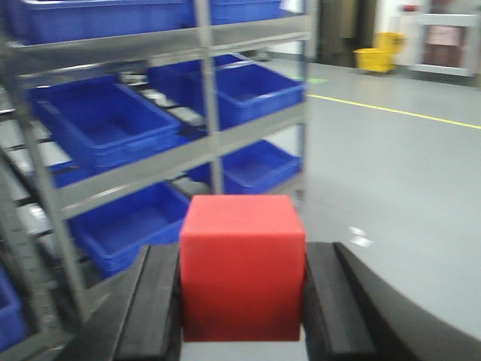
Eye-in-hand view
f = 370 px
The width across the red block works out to 32mm.
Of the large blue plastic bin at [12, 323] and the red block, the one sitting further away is the large blue plastic bin.
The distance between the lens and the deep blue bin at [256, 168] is 1955mm.
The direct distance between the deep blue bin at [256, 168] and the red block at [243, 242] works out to 1863mm.
